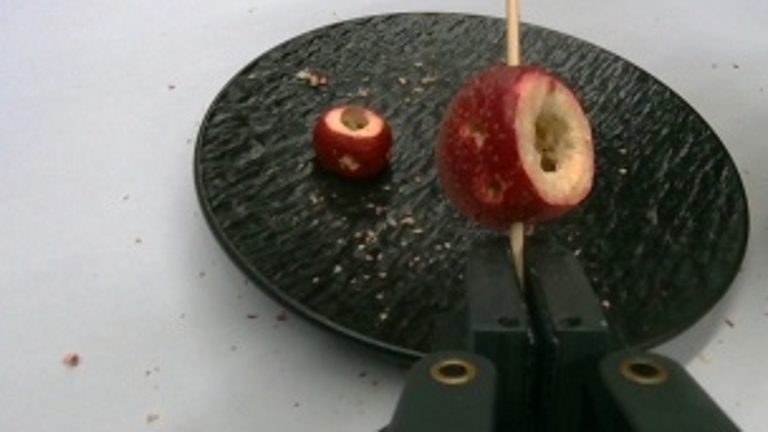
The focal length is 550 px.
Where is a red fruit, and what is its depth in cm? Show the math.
Position in the image: (514, 137)
Edge pixels: (515, 66), (515, 221)
Size in the image = 221 - 66 = 155 px
True size: about 2.3 cm
Distance = focal length * true size / size in the image = 550 * 2.3 / 155 = 8.2 cm
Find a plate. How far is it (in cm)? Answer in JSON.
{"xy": [349, 246], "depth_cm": 18.2}
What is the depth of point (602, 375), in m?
0.070
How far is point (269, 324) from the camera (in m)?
0.174
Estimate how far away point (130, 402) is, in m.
0.152
